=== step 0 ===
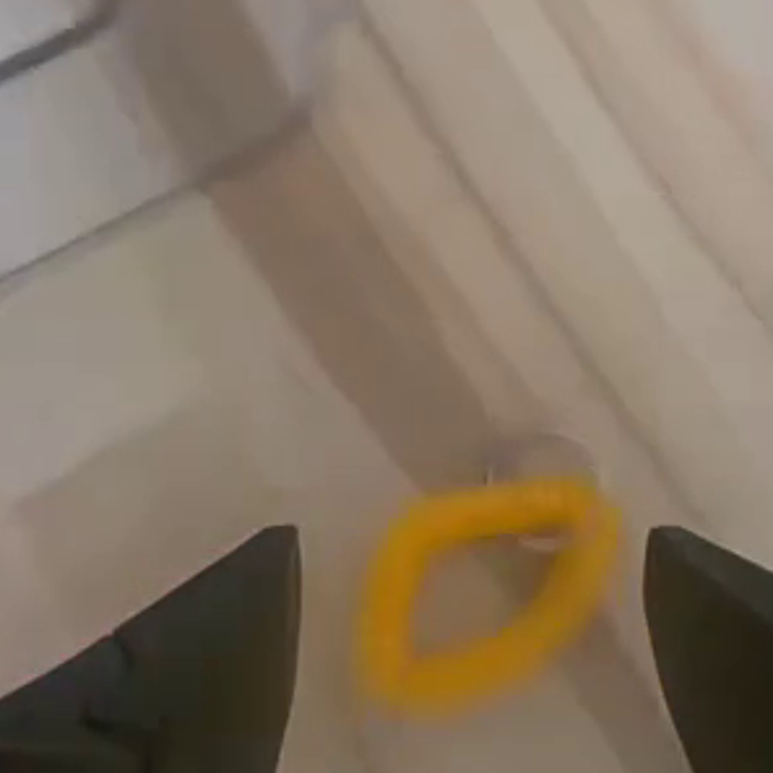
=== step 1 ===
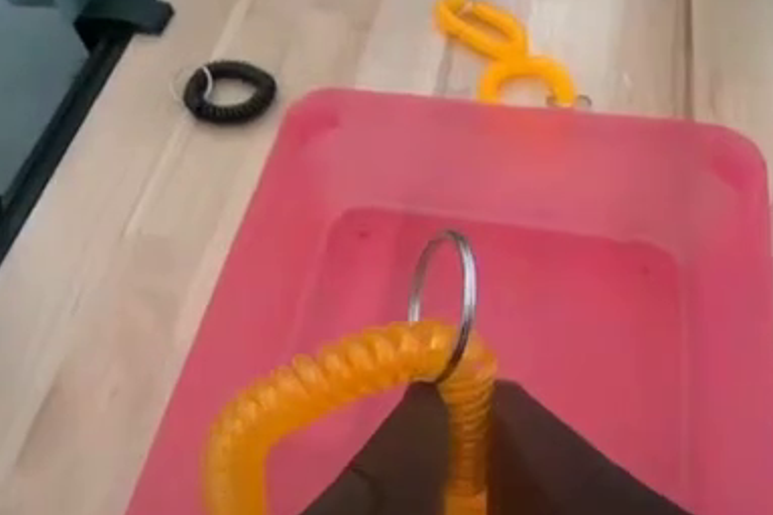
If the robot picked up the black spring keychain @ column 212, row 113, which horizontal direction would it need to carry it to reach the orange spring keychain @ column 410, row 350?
Right

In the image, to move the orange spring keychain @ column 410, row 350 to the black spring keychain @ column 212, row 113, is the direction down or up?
Up

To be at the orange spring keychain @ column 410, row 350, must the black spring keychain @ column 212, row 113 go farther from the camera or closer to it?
Closer

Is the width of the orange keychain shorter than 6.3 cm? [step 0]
Yes

